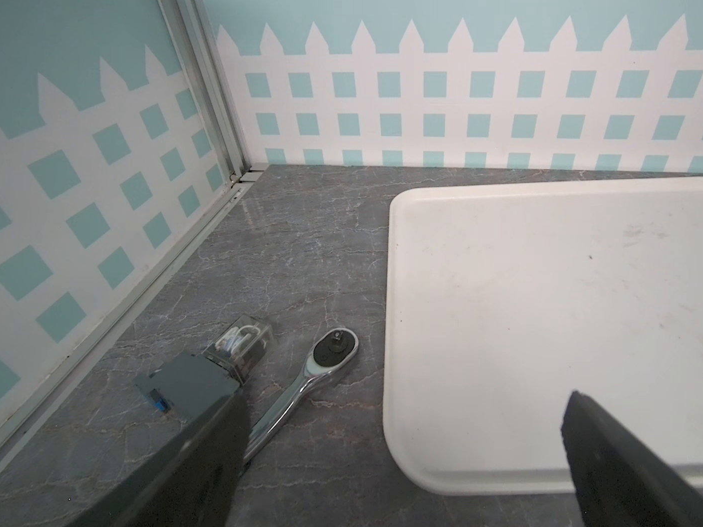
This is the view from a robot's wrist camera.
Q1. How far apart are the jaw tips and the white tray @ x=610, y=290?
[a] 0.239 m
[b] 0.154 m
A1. a

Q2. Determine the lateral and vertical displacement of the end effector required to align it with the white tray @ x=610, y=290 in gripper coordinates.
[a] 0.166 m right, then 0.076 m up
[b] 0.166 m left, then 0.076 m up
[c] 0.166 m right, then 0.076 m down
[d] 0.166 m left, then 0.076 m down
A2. c

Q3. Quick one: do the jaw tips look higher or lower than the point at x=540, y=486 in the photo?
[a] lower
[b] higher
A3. b

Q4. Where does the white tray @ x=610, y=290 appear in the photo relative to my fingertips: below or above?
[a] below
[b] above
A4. b

